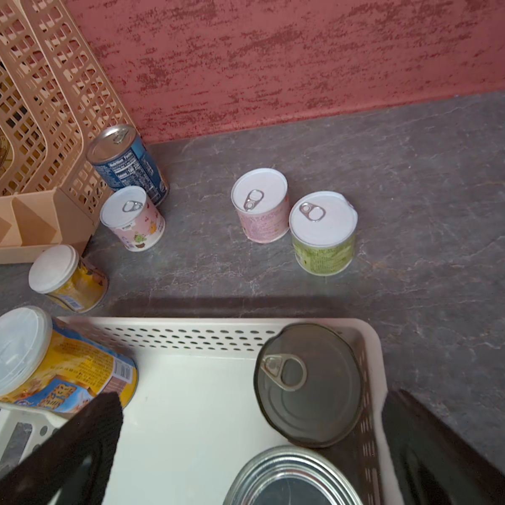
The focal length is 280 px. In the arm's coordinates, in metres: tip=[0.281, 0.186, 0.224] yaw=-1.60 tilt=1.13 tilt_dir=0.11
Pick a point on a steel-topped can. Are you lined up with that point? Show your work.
Steel-topped can: pixel (119, 156)
Going straight down, the gripper lands at: (294, 440)
Offset right in the image ≈ -0.224 m
Offset up in the image ≈ 0.327 m
Image right, in the arm's axes = (cos(yaw), sin(yaw)) = (cos(-1.60), sin(-1.60)) = (-0.029, -1.000)
Image up, in the arm's axes = (-sin(yaw), cos(yaw)) = (1.000, -0.029)
Move = offset right × image right + offset up × image up = -0.224 × (-0.029, -1.000) + 0.327 × (1.000, -0.029) = (0.333, 0.215) m
Target = tip + move = (0.281, 0.186) + (0.333, 0.215) = (0.614, 0.401) m
Distance to move = √(0.333² + 0.215²) = 0.396 m
Lined up (within 0.02 m)? 0.396 ≥ 0.02, so no
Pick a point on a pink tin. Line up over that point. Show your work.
Pink tin: pixel (259, 197)
Going straight down, the gripper lands at: (294, 440)
Offset right in the image ≈ -0.028 m
Offset up in the image ≈ 0.252 m
Image right, in the arm's axes = (cos(yaw), sin(yaw)) = (cos(-1.60), sin(-1.60)) = (-0.029, -1.000)
Image up, in the arm's axes = (-sin(yaw), cos(yaw)) = (1.000, -0.029)
Move = offset right × image right + offset up × image up = -0.028 × (-0.029, -1.000) + 0.252 × (1.000, -0.029) = (0.253, 0.021) m
Target = tip + move = (0.281, 0.186) + (0.253, 0.021) = (0.534, 0.207) m
Distance to move = √(0.253² + 0.021²) = 0.254 m
Lined up before moving (within 0.02 m)? 0.254 ≥ 0.02, so no
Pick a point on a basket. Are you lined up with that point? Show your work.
Basket: pixel (195, 430)
Going straight down, the gripper lands at: (294, 440)
Offset right in the image ≈ -0.115 m
Offset up in the image ≈ 0.017 m
Image right, in the arm's axes = (cos(yaw), sin(yaw)) = (cos(-1.60), sin(-1.60)) = (-0.029, -1.000)
Image up, in the arm's axes = (-sin(yaw), cos(yaw)) = (1.000, -0.029)
Move = offset right × image right + offset up × image up = -0.115 × (-0.029, -1.000) + 0.017 × (1.000, -0.029) = (0.020, 0.115) m
Target = tip + move = (0.281, 0.186) + (0.020, 0.115) = (0.301, 0.301) m
Distance to move = √(0.020² + 0.115²) = 0.117 m
Lined up (within 0.02 m)? 0.117 ≥ 0.02, so no
